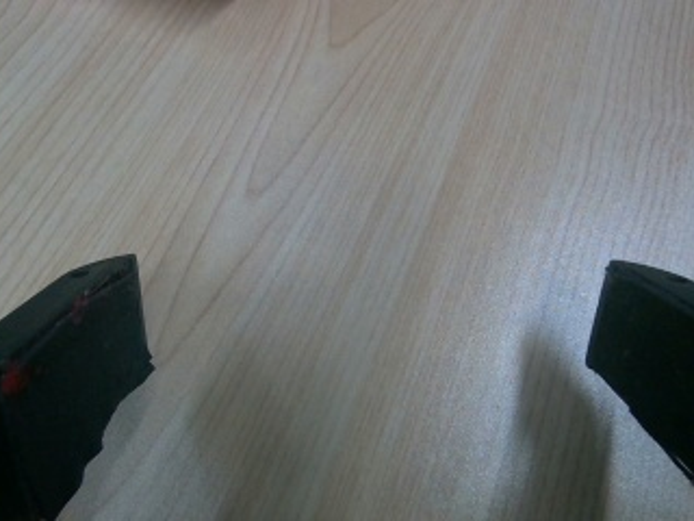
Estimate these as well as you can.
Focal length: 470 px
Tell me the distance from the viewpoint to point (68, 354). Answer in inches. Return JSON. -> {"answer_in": 2.6}
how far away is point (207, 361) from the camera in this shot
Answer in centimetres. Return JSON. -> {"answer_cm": 10.8}
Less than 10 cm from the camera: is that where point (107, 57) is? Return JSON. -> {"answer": false}
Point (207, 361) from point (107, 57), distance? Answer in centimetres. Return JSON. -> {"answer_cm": 11.4}
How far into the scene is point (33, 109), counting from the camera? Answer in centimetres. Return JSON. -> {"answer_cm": 14.6}
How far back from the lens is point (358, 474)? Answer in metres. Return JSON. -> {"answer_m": 0.097}
